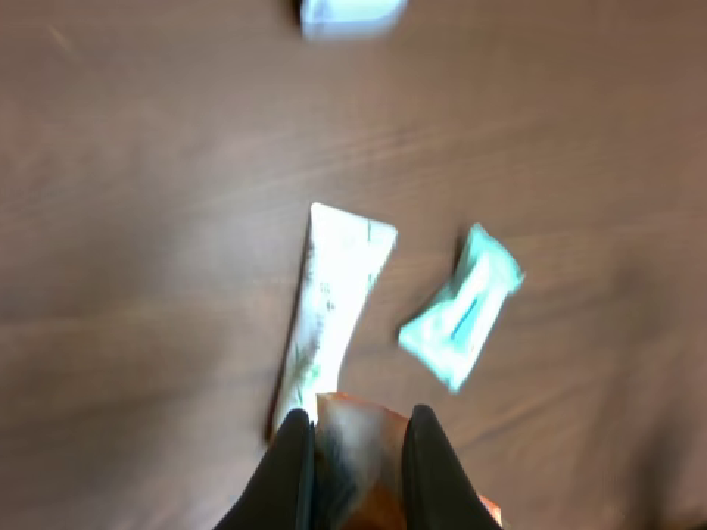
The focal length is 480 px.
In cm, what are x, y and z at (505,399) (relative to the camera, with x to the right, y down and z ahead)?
(15.4, 13.6, 48.3)

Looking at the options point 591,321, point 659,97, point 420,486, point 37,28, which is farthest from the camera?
point 659,97

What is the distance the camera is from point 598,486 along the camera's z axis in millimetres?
522

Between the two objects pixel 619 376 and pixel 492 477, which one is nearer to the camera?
pixel 492 477

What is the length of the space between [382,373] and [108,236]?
25.7 cm

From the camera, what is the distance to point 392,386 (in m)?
0.441

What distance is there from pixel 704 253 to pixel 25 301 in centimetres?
71.2

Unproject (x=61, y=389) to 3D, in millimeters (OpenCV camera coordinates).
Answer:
(-218, 93, 351)

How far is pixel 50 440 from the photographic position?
1.143 ft

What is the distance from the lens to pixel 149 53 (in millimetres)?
376

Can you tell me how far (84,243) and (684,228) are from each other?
638 millimetres

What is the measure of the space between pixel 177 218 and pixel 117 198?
0.153ft

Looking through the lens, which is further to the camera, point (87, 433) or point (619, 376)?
point (619, 376)

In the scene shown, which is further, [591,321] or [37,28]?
[591,321]

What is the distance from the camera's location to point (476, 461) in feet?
1.545

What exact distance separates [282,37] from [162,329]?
0.265m

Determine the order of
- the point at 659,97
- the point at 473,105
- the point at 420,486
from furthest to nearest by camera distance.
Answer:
the point at 659,97
the point at 473,105
the point at 420,486

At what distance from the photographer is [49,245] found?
0.350 meters

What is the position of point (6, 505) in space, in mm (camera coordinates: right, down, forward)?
(-250, 174, 339)

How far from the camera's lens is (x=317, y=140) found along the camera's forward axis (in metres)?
0.421

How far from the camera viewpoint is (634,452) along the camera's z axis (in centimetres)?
54.0

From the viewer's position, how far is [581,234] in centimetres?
51.9

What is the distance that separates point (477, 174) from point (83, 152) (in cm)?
34.8
